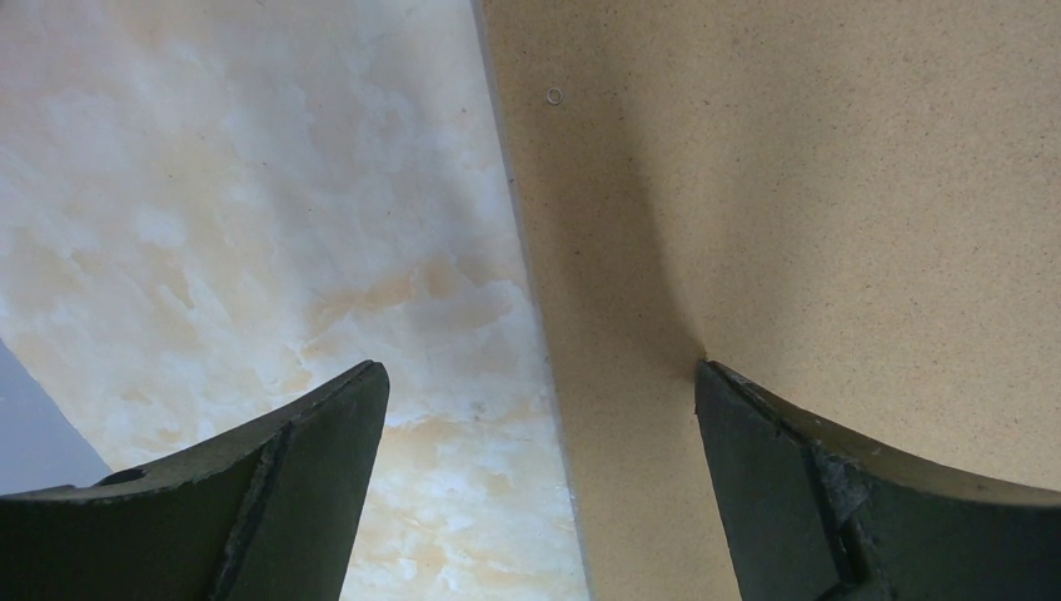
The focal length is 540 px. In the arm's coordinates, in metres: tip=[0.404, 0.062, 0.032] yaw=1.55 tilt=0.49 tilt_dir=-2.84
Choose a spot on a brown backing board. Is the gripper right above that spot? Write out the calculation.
Brown backing board: pixel (813, 188)
Spot straight below the gripper: (545, 353)
Gap right in the image: about 0.064 m
Gap up in the image: about 0.051 m
Image right, in the arm's axes = (cos(yaw), sin(yaw)) = (cos(1.55), sin(1.55)) = (0.021, 1.000)
Image up, in the arm's axes = (-sin(yaw), cos(yaw)) = (-1.000, 0.021)
Move = gap right * image right + gap up * image up = 0.064 * (0.021, 1.000) + 0.051 * (-1.000, 0.021) = (-0.050, 0.065) m
Goal = tip + move = (0.404, 0.062) + (-0.050, 0.065) = (0.354, 0.127) m
Distance to move = sqrt((-0.050)^2 + 0.065^2) = 0.082 m
Lined up (within 0.02 m)? 0.082 >= 0.02, so no
